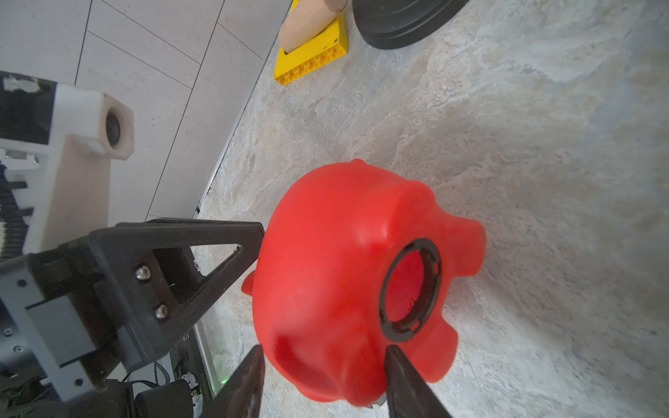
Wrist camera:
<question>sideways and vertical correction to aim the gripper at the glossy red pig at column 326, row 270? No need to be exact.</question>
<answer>Right: 0 mm; up: 38 mm</answer>
